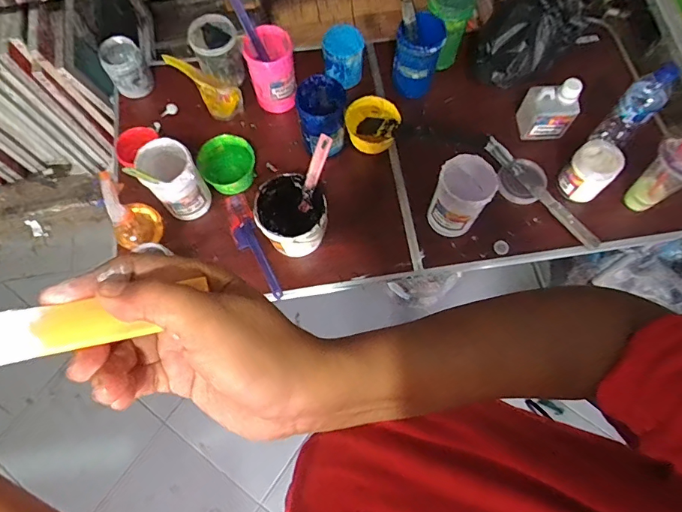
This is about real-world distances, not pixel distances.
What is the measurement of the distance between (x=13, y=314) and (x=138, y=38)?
1.841 meters

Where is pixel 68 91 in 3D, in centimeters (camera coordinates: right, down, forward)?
(-75.8, -45.6, 122.1)

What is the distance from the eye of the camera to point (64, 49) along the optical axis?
119.0cm

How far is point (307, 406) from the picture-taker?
0.211 m

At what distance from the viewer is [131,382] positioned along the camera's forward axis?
21.0 centimetres

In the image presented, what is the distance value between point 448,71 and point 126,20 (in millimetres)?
1246

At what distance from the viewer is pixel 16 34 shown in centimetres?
111.6

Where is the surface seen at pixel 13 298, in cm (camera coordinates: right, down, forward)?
(-116.7, 15.1, 156.1)

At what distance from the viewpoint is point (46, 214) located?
1560mm

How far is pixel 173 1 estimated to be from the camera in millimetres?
1816

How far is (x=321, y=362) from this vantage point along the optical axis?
0.706 feet

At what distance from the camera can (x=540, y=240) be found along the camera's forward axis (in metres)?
0.863

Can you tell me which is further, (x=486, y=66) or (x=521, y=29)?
(x=486, y=66)

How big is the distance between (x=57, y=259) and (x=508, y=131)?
5.175ft

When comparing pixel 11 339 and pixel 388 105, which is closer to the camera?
pixel 11 339

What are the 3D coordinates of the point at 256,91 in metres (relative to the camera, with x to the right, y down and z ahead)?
(-0.181, -0.354, 0.943)

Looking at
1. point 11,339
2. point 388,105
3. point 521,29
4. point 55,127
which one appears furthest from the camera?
point 55,127

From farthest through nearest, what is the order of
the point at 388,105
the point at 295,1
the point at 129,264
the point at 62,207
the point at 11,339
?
the point at 295,1, the point at 62,207, the point at 388,105, the point at 129,264, the point at 11,339

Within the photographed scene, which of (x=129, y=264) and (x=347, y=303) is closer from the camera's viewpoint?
(x=129, y=264)

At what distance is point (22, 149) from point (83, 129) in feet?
0.948

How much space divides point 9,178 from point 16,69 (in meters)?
0.567

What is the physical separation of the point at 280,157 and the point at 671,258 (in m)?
1.030

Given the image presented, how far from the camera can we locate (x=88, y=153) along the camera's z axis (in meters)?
1.446
